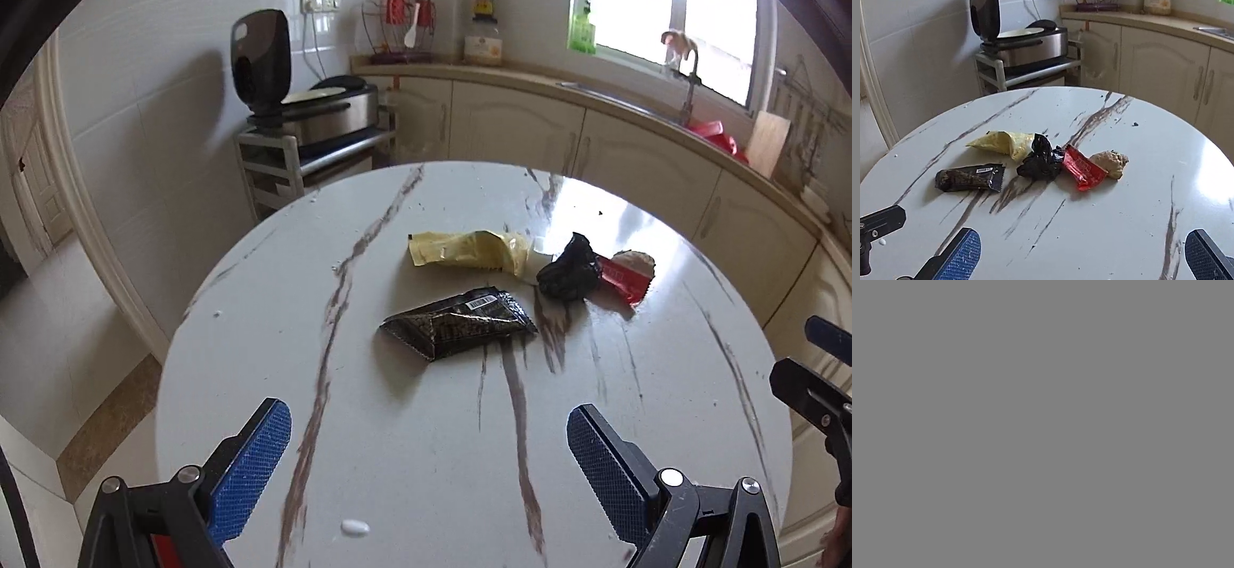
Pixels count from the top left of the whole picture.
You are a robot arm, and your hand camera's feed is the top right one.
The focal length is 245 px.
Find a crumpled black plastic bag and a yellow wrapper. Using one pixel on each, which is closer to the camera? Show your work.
Crumpled black plastic bag: at (1042, 163), depth ≈ 25.0 cm
Yellow wrapper: at (1002, 143), depth ≈ 28.8 cm
Compare the depths: 25.0 < 28.8
Closer: crumpled black plastic bag
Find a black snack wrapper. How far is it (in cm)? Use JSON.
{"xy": [970, 178], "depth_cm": 24.9}
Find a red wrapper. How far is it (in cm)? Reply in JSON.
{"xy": [1083, 168], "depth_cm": 26.4}
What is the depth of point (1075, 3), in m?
1.086
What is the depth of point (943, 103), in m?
0.939
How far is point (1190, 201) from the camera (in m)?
0.230
